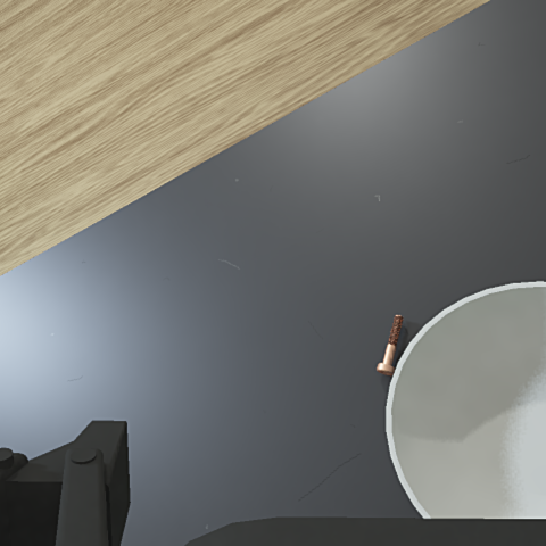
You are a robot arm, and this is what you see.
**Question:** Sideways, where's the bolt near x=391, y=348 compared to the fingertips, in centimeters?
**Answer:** 7.8 cm right, roughly.

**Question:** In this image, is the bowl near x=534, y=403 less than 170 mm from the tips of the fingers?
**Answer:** No

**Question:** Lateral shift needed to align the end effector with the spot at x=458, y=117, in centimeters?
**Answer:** 14.3 cm right, more or less.

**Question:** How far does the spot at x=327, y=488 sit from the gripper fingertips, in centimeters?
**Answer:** About 28.2 cm.

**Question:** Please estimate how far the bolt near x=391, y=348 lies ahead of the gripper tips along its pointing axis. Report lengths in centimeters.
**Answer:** About 26.3 cm, forward only.

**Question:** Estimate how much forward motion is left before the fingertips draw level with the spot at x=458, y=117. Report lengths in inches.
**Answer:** Approx. 14.3 in.

